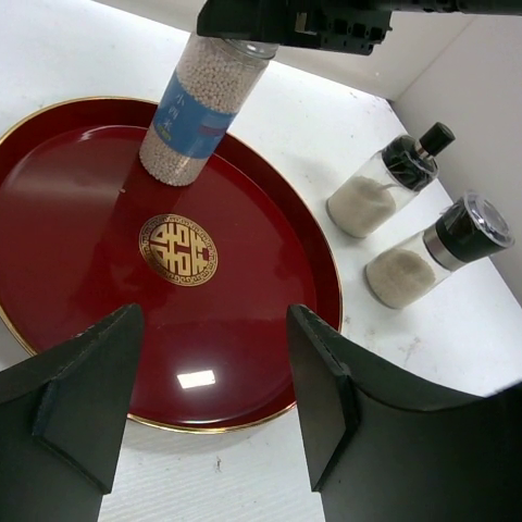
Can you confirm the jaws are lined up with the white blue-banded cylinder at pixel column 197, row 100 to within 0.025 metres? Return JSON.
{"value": false}
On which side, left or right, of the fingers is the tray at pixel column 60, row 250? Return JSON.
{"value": "left"}
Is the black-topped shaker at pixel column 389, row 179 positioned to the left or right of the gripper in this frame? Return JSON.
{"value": "right"}
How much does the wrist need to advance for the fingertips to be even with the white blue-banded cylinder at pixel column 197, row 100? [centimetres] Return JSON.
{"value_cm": 21.3}
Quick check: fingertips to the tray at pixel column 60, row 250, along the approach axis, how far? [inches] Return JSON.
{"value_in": 4.6}
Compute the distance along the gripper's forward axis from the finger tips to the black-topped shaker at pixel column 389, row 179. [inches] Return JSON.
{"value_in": 10.3}
